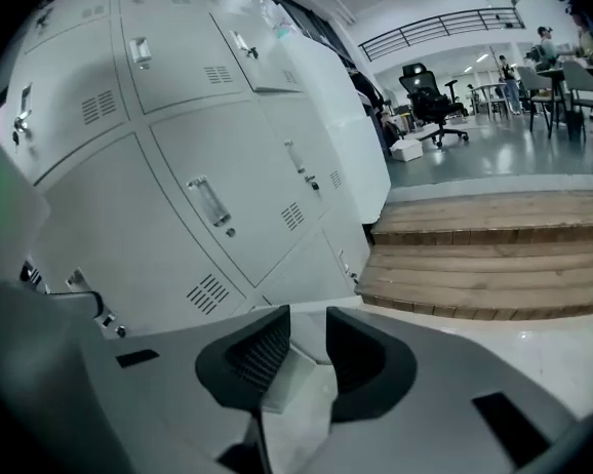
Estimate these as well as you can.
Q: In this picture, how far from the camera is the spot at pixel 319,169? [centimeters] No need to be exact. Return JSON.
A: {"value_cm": 55}
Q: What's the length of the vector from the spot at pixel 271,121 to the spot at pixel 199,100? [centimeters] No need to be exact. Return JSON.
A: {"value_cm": 21}
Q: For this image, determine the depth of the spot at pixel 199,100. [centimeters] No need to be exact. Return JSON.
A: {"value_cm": 26}
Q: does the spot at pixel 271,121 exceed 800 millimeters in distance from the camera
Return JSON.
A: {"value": false}
